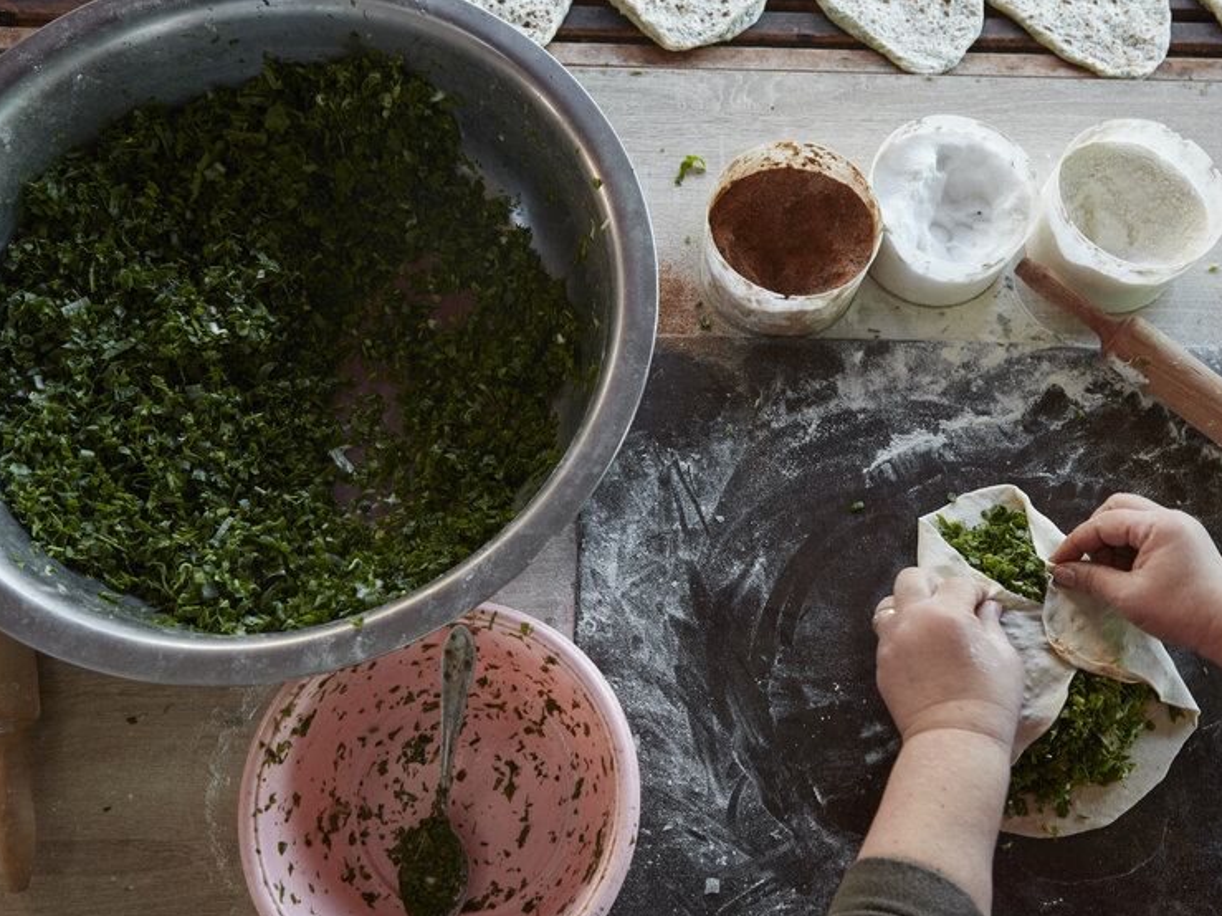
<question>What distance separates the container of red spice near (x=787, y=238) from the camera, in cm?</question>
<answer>83.5 cm.</answer>
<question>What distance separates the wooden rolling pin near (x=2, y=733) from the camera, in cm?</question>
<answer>72.3 cm.</answer>
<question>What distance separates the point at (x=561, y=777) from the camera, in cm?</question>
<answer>74.4 cm.</answer>
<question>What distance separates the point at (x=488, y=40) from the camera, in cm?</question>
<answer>70.1 cm.</answer>
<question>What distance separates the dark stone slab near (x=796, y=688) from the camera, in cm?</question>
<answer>78.9 cm.</answer>
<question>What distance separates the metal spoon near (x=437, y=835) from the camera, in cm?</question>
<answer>72.2 cm.</answer>
